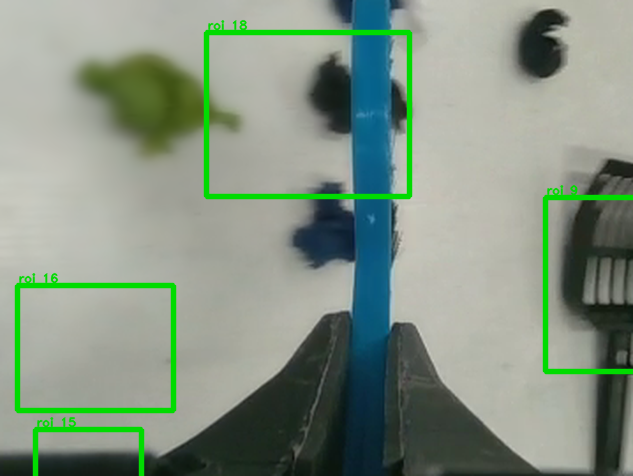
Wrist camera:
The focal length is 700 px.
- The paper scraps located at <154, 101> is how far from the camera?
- around 13 inches
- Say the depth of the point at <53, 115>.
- around 13 inches
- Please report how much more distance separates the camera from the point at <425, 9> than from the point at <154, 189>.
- around 3 inches
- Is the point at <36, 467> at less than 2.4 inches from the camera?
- yes
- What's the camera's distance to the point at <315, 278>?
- around 15 inches
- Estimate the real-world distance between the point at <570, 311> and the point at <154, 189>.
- around 11 inches
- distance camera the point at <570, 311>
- around 18 inches
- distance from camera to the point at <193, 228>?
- around 14 inches
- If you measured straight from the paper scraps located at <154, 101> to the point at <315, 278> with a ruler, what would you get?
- around 5 inches
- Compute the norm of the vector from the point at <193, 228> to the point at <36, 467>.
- around 12 inches
